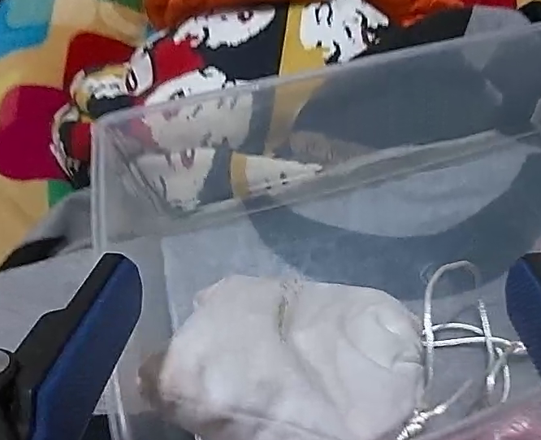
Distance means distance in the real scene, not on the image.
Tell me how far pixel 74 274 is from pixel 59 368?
18.2cm

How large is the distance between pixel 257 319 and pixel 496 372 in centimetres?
11.6

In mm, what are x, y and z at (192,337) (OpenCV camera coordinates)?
(-23, 35, 143)

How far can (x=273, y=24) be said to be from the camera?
37.3cm

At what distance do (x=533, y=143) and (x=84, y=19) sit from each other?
0.614 meters

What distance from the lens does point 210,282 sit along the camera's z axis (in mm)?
241

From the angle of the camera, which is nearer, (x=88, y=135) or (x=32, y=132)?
(x=88, y=135)

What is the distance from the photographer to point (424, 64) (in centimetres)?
21.5

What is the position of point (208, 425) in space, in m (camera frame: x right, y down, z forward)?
(-0.019, 0.060, 0.135)

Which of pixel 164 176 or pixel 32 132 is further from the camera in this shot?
pixel 32 132

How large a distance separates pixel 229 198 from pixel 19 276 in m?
0.127

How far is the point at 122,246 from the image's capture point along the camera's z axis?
19.0 centimetres

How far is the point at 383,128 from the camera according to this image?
0.809ft

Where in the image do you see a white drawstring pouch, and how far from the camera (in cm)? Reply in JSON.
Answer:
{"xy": [300, 370], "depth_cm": 14.8}

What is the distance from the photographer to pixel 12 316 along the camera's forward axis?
23.7cm

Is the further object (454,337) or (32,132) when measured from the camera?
(32,132)

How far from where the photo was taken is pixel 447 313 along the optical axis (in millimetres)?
216

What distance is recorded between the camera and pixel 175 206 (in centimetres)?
25.5

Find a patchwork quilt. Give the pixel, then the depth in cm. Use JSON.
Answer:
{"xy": [40, 22], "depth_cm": 61.9}

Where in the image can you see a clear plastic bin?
(341, 79)
